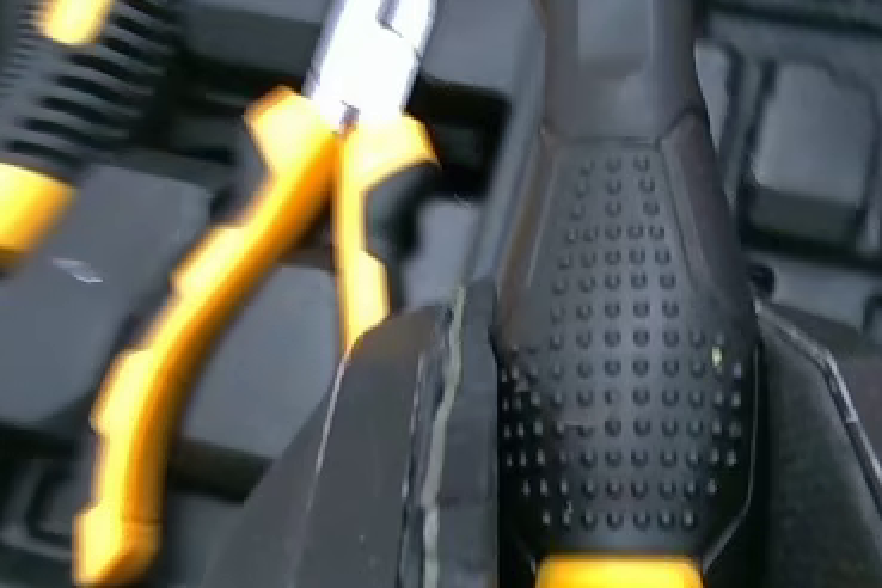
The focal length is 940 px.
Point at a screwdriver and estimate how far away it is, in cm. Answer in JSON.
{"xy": [627, 438], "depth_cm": 7.4}
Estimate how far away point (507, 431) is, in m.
0.076
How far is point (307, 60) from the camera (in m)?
0.182
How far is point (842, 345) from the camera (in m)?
0.073
